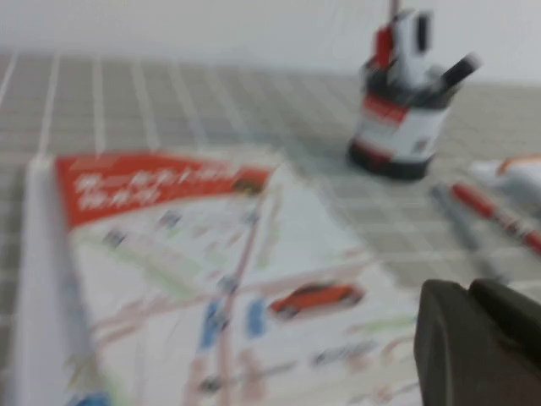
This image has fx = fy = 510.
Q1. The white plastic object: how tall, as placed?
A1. It's 0.134 m tall.

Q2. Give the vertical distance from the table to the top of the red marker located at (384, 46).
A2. Its top is 0.119 m up.

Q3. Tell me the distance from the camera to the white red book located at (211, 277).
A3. 0.286 m.

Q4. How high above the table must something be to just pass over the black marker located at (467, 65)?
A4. It reaches 0.118 m.

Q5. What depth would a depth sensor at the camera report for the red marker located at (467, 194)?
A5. That's 0.480 m.

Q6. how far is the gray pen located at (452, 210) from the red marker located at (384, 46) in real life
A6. Estimated: 0.169 m.

